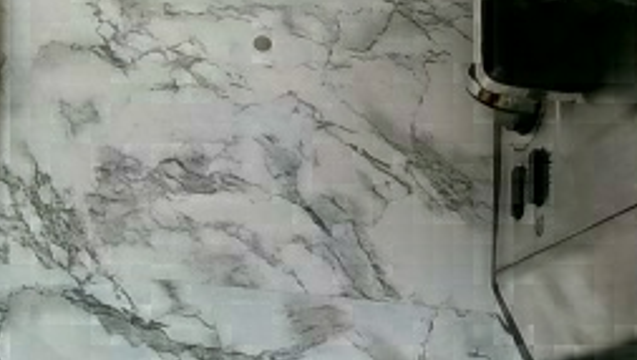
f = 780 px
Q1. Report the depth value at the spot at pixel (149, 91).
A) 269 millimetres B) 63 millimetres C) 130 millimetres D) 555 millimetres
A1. A) 269 millimetres

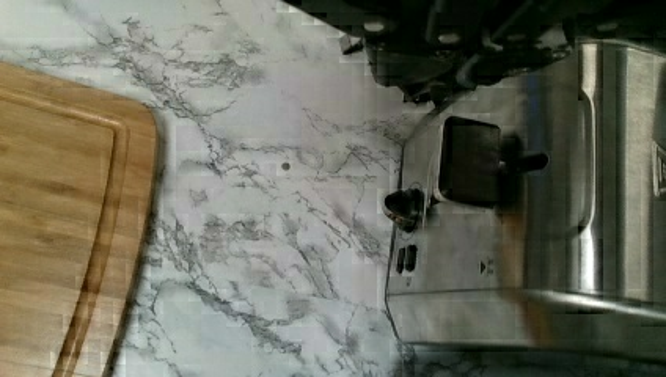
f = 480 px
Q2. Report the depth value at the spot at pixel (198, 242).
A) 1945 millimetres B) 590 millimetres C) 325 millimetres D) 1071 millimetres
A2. C) 325 millimetres

